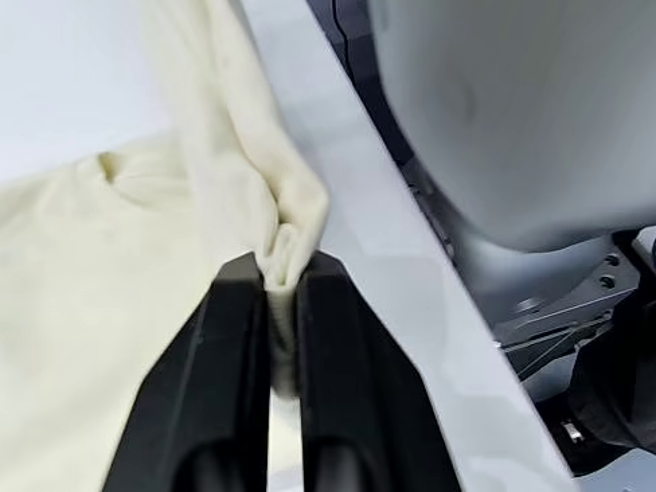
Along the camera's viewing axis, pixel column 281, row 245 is 3 in out.
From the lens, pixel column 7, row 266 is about 9 in away.
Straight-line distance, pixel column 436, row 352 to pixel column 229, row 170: 6 in.
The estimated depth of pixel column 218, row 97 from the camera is 4 in.
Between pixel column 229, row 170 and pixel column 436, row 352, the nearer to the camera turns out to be pixel column 229, row 170.
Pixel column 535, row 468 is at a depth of 6 in.
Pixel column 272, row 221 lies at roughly 3 in from the camera.
